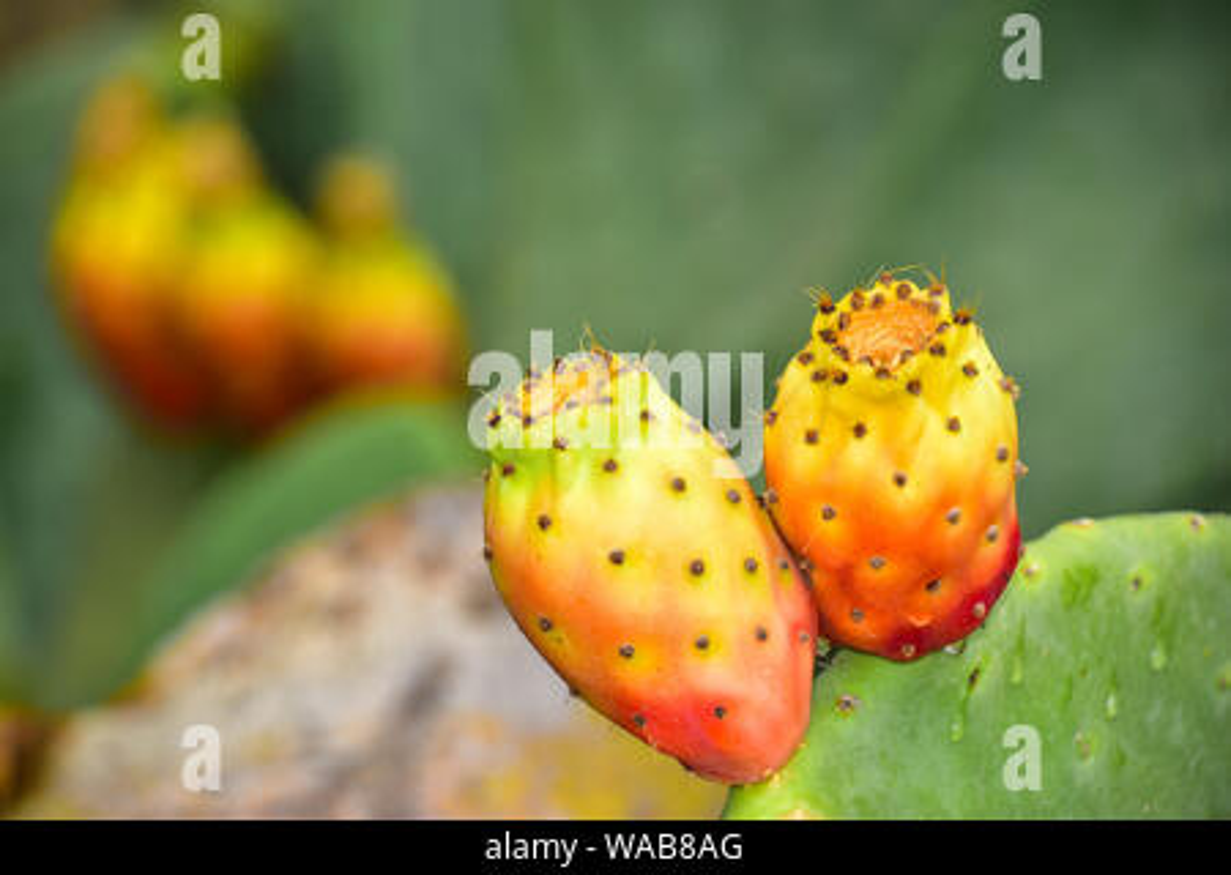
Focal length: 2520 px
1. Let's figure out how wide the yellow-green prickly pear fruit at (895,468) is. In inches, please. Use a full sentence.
The breadth of the yellow-green prickly pear fruit at (895,468) is about 1.7 in.
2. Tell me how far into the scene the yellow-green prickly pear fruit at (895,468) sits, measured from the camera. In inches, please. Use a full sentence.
In camera coordinates, the yellow-green prickly pear fruit at (895,468) has a depth of 16.8 in.
